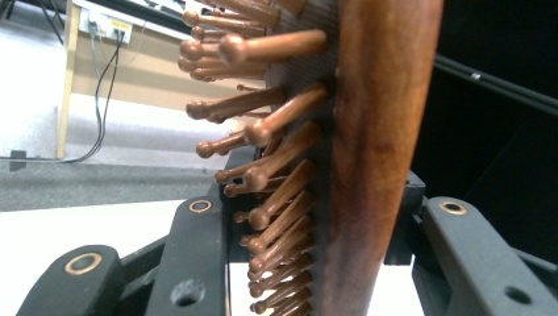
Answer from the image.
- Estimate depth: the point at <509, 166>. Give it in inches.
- About 36.8 in
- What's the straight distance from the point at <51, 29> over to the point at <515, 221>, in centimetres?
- About 363.5 cm
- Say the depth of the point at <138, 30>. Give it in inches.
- About 46.5 in
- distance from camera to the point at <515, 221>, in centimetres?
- About 92.6 cm
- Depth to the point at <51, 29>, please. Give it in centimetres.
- About 263.5 cm
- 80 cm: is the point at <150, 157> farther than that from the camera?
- Yes
